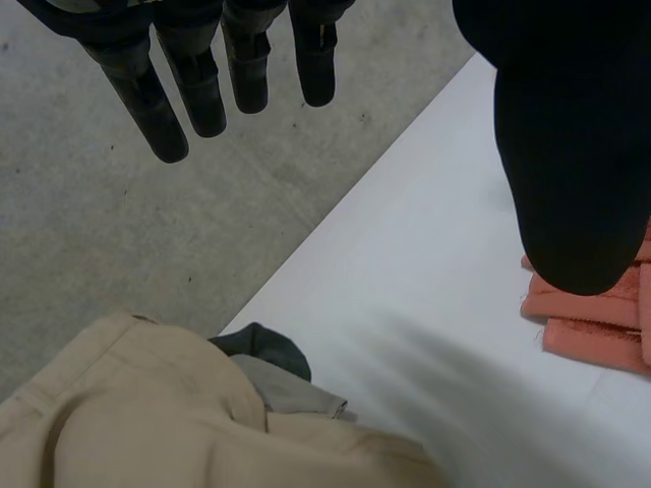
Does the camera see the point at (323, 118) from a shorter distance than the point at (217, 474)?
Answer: No
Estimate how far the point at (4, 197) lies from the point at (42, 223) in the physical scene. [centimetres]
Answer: 5.4 centimeters
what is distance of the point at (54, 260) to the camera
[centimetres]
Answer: 57.3 centimeters
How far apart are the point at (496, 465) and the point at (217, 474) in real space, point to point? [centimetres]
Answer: 16.5 centimeters
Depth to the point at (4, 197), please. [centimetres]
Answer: 54.2 centimeters
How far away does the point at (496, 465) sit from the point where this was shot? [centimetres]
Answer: 24.1 centimeters
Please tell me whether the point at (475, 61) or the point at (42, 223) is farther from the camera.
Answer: The point at (475, 61)
